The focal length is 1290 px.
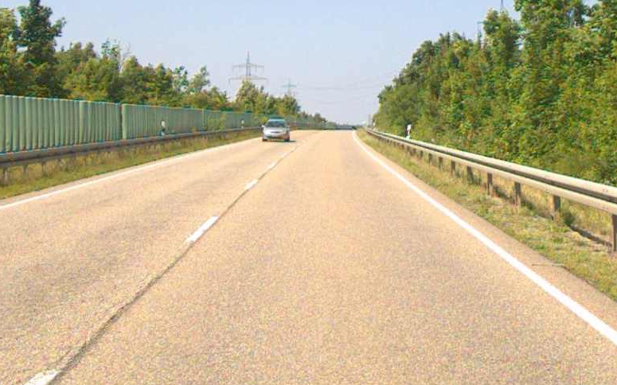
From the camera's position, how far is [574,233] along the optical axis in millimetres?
18546

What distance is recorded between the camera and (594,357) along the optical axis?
836cm

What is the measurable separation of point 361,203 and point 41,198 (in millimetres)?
5948

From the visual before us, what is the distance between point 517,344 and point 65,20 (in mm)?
48607

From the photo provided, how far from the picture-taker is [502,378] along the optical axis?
25.3 ft

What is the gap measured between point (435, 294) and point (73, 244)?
567 cm

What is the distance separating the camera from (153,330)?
30.7 ft

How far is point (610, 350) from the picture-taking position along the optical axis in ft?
28.4

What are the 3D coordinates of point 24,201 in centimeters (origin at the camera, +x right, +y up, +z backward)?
(-508, -15, -2320)

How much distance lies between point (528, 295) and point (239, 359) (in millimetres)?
3942

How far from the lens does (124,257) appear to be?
14.2 m

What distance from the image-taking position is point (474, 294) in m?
11.4

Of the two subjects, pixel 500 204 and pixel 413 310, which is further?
pixel 500 204

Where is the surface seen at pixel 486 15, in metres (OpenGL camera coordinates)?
(9.32, 8.81, -66.66)

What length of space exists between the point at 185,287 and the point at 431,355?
3682mm

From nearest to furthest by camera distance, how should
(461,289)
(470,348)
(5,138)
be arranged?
(470,348) < (461,289) < (5,138)

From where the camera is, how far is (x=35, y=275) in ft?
41.1

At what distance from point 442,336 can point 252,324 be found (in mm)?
1465

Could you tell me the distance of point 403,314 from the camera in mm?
10185

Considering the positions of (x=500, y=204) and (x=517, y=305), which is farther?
(x=500, y=204)

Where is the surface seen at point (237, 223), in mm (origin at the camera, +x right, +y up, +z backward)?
(-1016, -422, -18552)

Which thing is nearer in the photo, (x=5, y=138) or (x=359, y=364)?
(x=359, y=364)

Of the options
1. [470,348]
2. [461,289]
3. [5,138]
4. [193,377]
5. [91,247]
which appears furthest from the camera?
[5,138]
